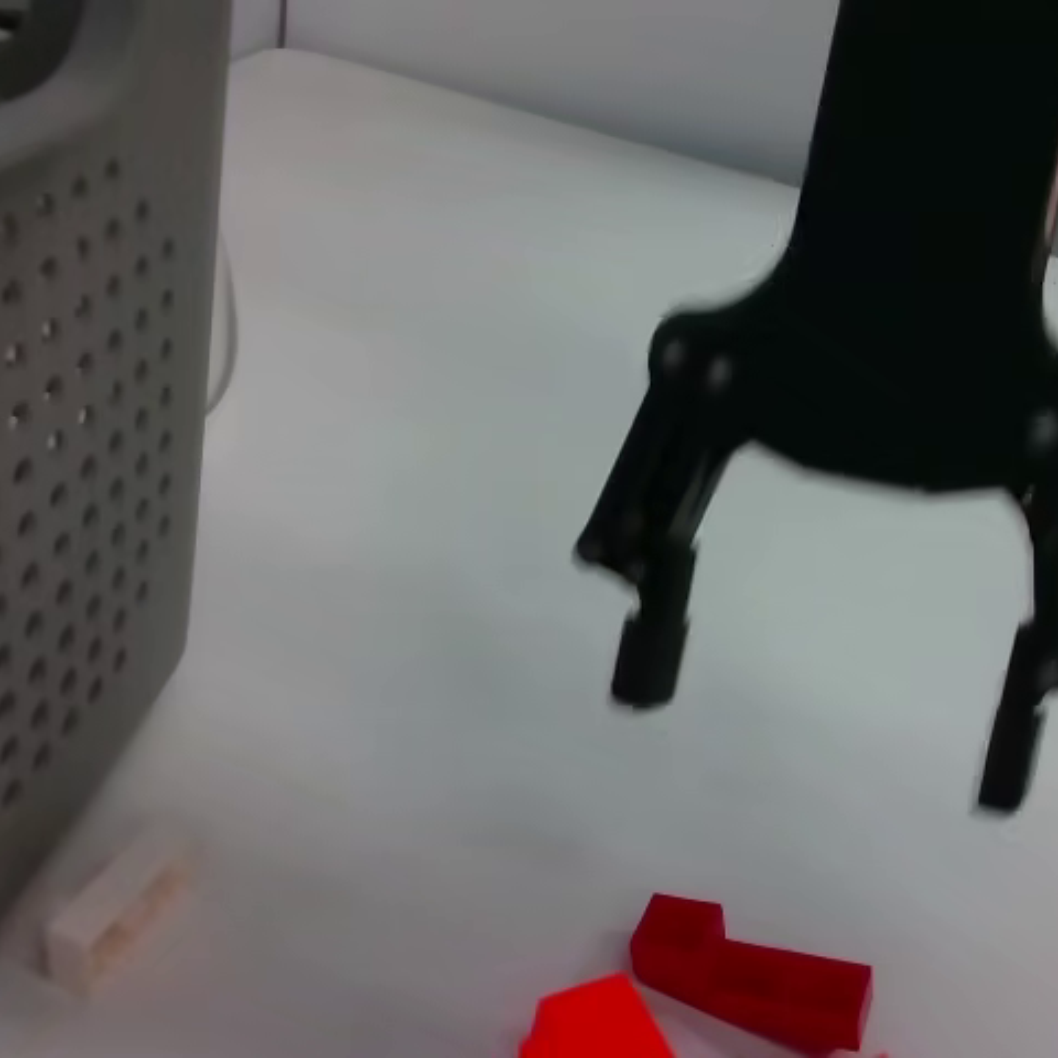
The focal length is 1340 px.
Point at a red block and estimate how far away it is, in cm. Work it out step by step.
Location: (801, 1001)
Edge pixels: (638, 929), (864, 1022)
Span in the image = √((864 − 638)² + (1022 − 929)²) = 244 px
Physical span ≈ 4.9 cm
Depth = focal length × physical span / span in the image = 1340 × 4.9 / 244 = 26.9 cm
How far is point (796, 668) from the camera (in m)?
0.385
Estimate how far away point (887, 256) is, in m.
0.211
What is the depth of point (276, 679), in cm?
33.8
